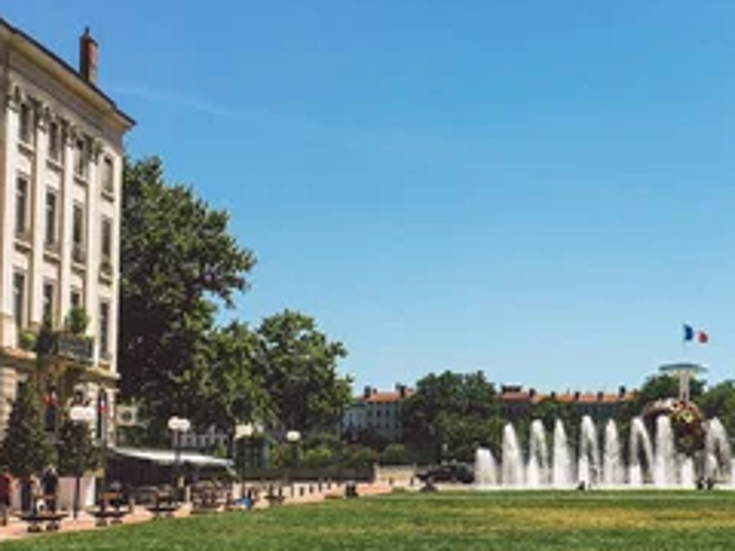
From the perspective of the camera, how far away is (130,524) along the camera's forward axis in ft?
109

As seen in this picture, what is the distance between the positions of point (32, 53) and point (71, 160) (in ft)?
21.0

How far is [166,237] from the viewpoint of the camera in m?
70.6

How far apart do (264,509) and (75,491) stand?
7707 mm

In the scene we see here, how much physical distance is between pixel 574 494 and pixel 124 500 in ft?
86.6

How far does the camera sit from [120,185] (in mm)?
67752

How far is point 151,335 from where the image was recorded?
70.9m

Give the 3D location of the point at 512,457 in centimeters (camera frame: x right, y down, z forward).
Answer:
(856, 1074, 7850)

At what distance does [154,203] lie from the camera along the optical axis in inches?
2848

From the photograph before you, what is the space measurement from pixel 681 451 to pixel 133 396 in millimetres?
30621

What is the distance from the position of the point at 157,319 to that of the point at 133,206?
6175 millimetres

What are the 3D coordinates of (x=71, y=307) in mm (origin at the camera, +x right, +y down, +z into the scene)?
(-11888, 1370, 57327)

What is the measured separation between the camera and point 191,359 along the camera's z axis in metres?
70.5

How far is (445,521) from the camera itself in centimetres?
3349

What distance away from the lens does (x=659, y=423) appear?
7567 centimetres

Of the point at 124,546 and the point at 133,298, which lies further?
the point at 133,298

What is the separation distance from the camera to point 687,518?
1344 inches

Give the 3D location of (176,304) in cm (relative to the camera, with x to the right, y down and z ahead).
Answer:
(-946, 152, 6992)

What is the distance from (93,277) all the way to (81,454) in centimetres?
1955
